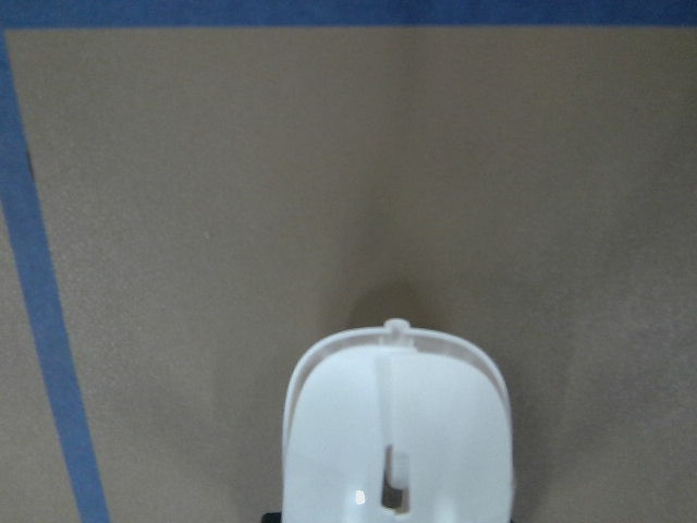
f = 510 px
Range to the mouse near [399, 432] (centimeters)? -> 13.0 cm or so.
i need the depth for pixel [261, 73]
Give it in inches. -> Pixel [261, 73] sits about 4.8 in away.
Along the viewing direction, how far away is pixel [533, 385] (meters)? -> The depth is 0.155 m.
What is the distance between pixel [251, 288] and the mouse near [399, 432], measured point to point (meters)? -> Close to 0.057 m.
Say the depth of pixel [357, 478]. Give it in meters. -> 0.133 m.
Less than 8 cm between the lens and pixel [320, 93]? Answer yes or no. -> no
